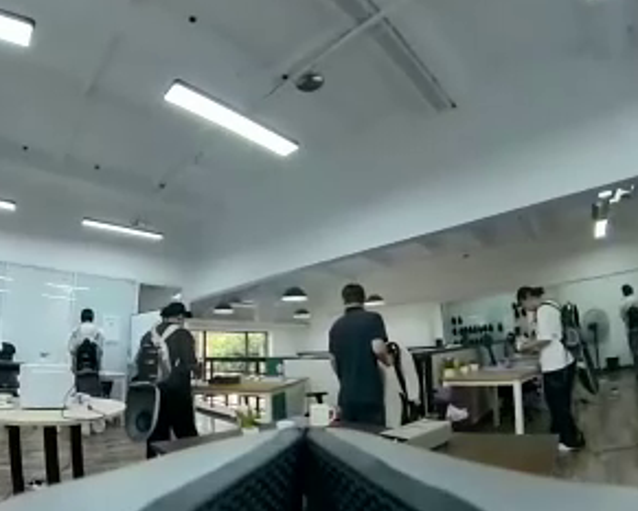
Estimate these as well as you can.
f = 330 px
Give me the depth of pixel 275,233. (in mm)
Around 4782 mm.
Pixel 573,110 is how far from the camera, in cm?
Around 240.1 cm.
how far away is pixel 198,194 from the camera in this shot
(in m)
Around 5.270 m.
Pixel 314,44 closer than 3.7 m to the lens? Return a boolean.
True
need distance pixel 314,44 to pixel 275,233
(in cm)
Around 268.9 cm.
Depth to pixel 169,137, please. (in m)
Around 3.786 m.
